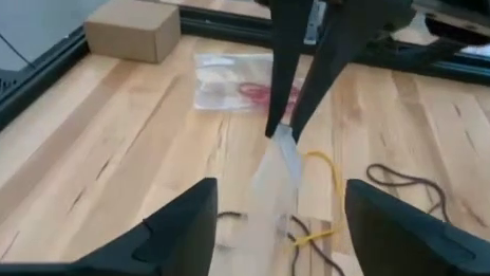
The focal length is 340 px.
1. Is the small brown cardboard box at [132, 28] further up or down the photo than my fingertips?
up
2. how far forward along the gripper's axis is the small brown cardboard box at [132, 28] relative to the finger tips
0.397 meters
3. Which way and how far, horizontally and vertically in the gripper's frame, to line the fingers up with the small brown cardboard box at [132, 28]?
left 0.176 meters and up 0.035 meters
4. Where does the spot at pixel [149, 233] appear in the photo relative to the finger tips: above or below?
below
